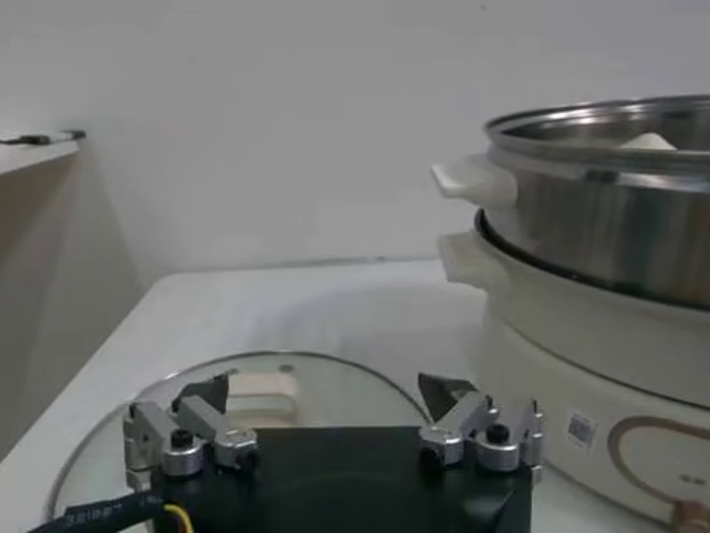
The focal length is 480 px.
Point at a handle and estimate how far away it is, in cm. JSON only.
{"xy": [477, 181], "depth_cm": 30.2}
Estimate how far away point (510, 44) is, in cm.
58.0
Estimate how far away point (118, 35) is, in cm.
62.8
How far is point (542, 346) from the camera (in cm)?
30.8
